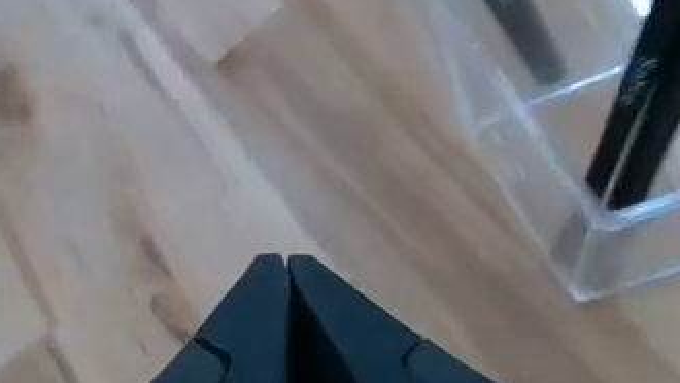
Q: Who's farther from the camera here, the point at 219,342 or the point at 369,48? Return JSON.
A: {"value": "point at 369,48"}
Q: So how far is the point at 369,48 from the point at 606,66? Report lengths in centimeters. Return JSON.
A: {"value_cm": 7.1}
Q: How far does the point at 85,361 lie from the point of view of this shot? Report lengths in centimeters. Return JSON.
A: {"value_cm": 21.7}
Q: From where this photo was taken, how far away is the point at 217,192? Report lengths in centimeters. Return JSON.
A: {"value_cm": 22.5}
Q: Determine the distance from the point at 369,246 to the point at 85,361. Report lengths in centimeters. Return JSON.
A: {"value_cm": 10.3}
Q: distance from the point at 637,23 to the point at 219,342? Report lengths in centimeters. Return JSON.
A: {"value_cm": 18.0}
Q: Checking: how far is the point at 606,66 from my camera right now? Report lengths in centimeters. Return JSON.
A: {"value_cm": 20.7}
